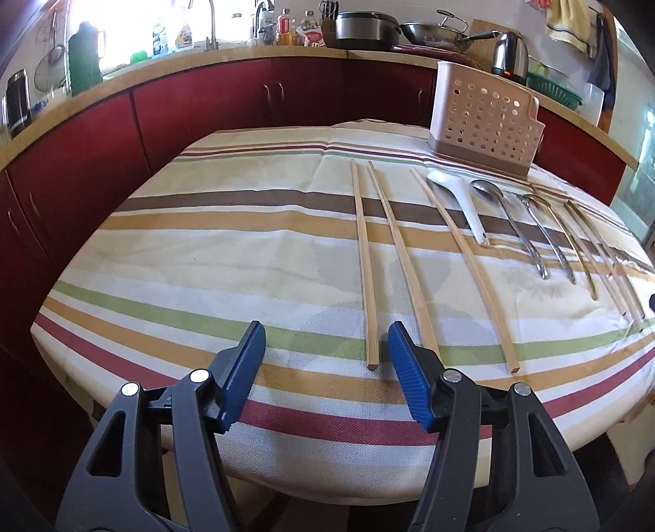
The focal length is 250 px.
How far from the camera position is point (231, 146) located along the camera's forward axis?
33.4 cm

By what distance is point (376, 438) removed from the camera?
9.0 centimetres

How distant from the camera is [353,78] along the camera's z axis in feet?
2.62

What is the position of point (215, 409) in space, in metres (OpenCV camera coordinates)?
(-0.034, 0.043, 0.061)

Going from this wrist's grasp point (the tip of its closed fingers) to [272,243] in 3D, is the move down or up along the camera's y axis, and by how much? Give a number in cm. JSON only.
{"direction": "up", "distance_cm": 5.0}

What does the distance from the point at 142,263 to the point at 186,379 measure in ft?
0.47

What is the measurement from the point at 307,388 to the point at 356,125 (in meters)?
0.53

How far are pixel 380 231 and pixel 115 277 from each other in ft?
0.72

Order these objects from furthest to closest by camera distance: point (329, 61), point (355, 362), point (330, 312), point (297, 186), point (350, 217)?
point (329, 61)
point (297, 186)
point (350, 217)
point (330, 312)
point (355, 362)

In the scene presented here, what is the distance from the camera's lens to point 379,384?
10.9 cm

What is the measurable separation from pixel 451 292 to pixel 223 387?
0.14 metres

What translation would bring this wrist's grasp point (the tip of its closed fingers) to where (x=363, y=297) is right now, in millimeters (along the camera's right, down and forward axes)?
(21, -15, 15)

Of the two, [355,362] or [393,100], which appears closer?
[355,362]

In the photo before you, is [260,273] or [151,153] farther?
[151,153]

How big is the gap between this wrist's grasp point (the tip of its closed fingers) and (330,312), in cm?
1.1

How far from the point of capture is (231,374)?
0.07 meters

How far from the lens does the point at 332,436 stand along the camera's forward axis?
0.09m

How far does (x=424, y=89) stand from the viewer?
0.67 meters

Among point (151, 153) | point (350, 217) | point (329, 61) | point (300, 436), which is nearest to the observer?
point (300, 436)

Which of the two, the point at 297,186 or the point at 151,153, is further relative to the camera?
the point at 151,153

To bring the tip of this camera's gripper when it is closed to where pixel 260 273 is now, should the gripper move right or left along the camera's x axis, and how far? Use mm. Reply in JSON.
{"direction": "left", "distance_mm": 43}

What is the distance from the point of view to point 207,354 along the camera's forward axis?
0.382ft

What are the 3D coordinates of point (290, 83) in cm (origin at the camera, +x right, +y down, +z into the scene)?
(-11.8, -57.1, 64.4)

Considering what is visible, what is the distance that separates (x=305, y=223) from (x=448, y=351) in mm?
136

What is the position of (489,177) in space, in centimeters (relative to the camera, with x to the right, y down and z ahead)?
(22.7, -12.1, 28.8)

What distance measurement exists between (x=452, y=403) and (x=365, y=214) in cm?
16.7

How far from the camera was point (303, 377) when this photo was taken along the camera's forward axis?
4.39 inches
